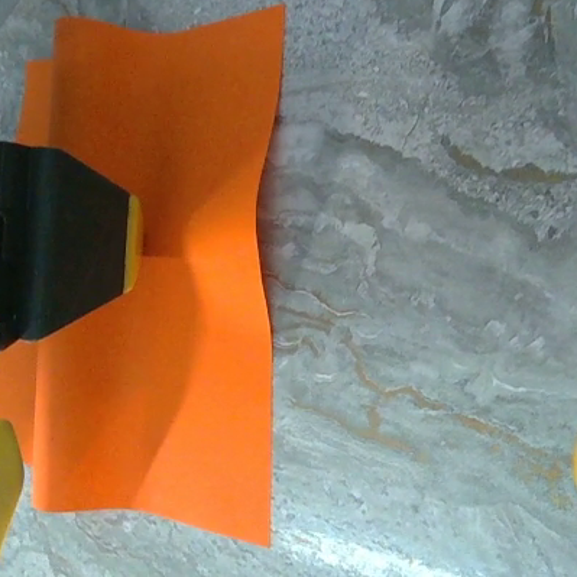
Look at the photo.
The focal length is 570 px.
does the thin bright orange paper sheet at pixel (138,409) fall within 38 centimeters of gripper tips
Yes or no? yes
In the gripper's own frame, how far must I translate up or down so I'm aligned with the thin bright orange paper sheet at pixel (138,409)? 9.1 centimeters down
